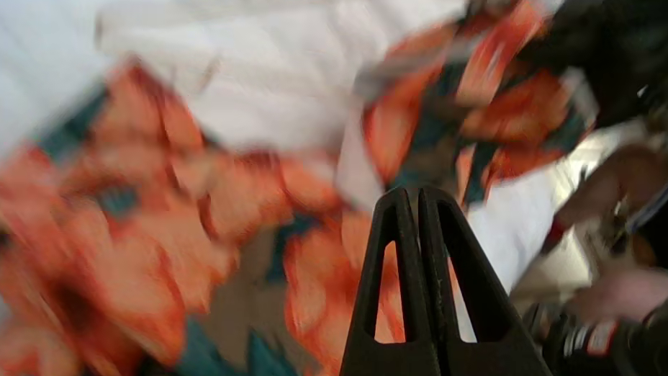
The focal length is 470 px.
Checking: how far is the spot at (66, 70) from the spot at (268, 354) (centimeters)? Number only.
19

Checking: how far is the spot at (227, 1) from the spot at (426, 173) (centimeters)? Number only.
19

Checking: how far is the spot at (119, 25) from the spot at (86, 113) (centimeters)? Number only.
6

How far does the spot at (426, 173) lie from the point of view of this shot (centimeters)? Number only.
33

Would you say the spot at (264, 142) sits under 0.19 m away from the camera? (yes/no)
No.

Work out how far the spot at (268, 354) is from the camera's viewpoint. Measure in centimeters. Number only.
23

